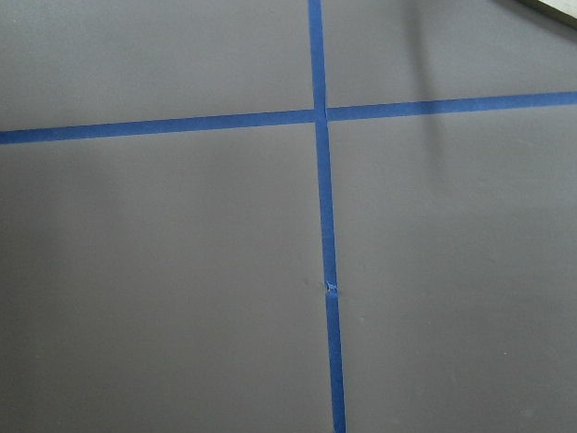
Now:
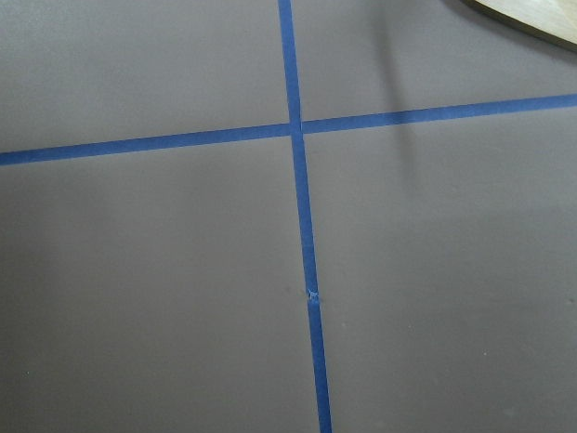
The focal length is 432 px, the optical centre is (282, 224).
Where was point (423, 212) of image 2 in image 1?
[448, 206]
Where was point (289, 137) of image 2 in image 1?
[313, 124]
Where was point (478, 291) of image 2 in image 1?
[501, 289]
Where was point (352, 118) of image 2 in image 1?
[379, 106]
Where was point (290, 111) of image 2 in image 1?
[315, 97]
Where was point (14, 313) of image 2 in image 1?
[24, 296]
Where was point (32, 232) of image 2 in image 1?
[44, 214]
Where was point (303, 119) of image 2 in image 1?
[328, 105]
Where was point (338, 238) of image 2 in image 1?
[360, 230]
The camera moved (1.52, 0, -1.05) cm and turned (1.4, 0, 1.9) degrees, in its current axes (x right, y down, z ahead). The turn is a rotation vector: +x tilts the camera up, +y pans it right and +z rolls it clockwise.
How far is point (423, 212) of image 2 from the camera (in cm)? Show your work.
Same point in image 1: (448, 206)
Lens distortion: small
Without the rotation = (448, 206) rotated by (-1.4, 0, -1.9) degrees = (447, 211)
Shift in x = 447 - 423 = 24 px
Pixels from centre = 447 - 282 = 165 px
Depth = (focal length * move right - pixels from centre * move ahead) / shift = (432 * 1.52 - 165 * (-1.05)) / 24 = (656.64 - (-173.25)) / 24 = 829.89 / 24 = 34.6 cm
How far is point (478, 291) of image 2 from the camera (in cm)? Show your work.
Same point in image 1: (501, 289)
Lens distortion: small
Without the rotation = (501, 289) rotated by (-1.4, 0, -1.9) degrees = (504, 292)
Shift in x = 504 - 478 = 26 px
Pixels from centre = 504 - 282 = 222 px
Depth = (focal length * move right - pixels from centre * move ahead) / shift = (432 * 1.52 - 222 * (-1.05)) / 26 = (656.64 - (-233.1)) / 26 = 889.74 / 26 = 34.2 cm
